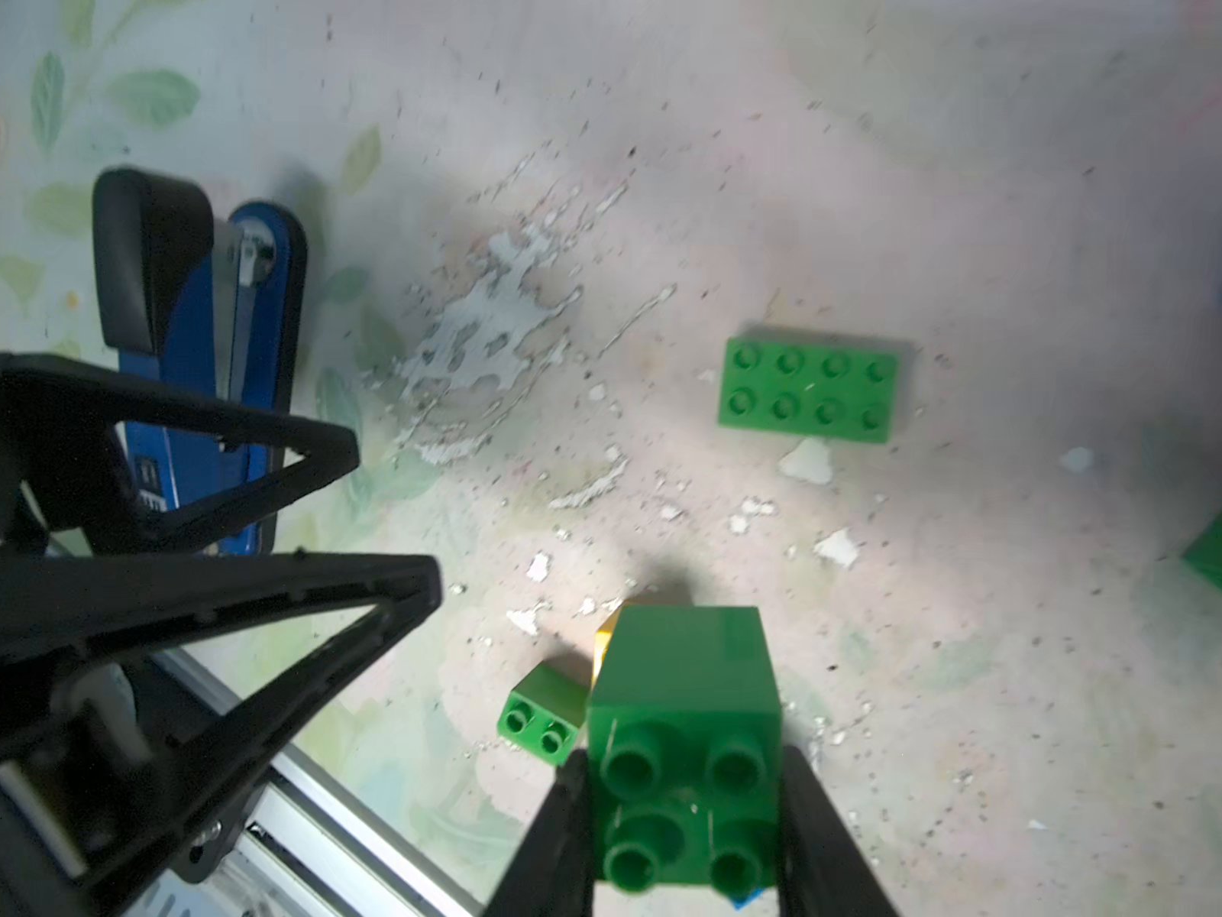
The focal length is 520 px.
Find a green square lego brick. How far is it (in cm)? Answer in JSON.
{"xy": [800, 390], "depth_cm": 19.5}
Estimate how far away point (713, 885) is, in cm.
7.8
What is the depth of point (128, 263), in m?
0.19
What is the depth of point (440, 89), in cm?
23.8
